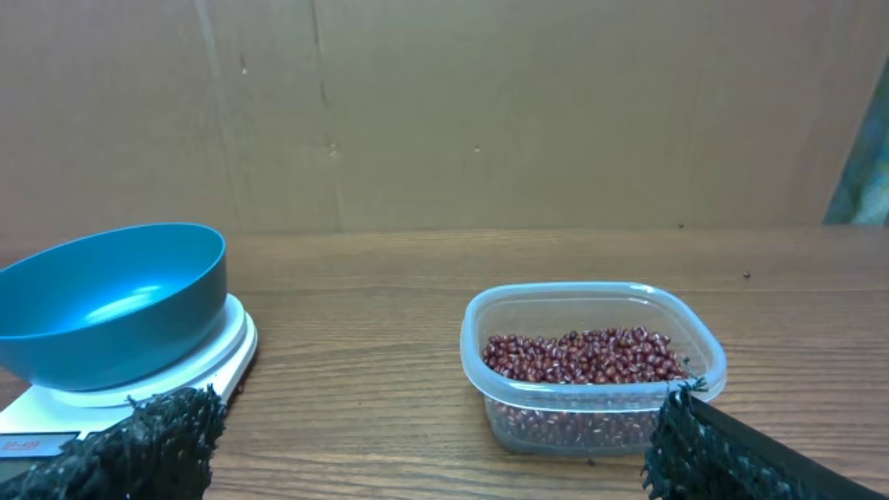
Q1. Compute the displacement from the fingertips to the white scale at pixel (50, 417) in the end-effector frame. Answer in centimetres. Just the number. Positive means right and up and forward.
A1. -27, -17, +16

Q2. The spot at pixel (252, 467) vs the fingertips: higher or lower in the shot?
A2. lower

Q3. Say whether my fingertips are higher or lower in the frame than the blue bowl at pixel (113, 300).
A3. lower

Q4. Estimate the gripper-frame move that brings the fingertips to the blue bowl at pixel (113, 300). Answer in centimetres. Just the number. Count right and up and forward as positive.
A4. -29, -14, +27

